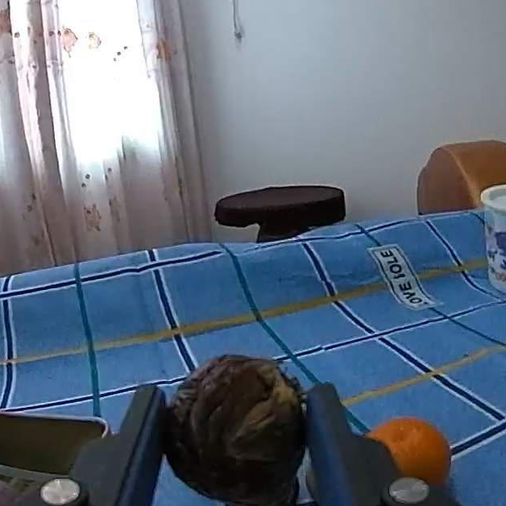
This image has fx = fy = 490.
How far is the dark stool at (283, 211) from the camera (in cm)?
220.5
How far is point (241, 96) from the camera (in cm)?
255.6
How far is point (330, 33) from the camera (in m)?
2.323
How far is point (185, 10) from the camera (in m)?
2.472
